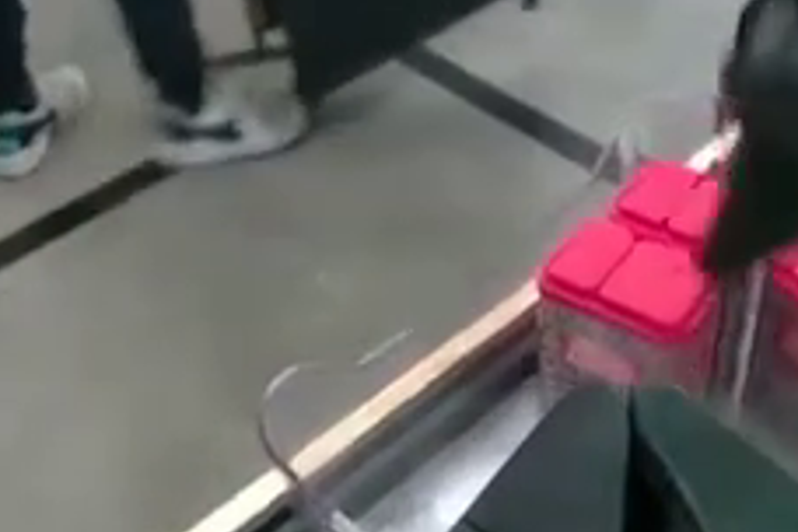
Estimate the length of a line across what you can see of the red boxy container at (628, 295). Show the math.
True size ≈ 7.0 cm
Opposite edges: (540, 304), (719, 304)
Apparent size = 719 − 540 = 179 px
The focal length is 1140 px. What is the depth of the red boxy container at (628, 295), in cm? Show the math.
Distance = focal length × true size ÷ apparent size = 1140 × 7.0 ÷ 179 = 44.6 cm
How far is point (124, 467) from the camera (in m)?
1.572
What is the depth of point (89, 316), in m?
1.798
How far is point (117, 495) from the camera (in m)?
1.536
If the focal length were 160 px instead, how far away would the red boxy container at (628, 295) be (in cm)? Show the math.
Distance = focal length × true size ÷ apparent size = 160 × 7.0 ÷ 179 = 6.3 cm
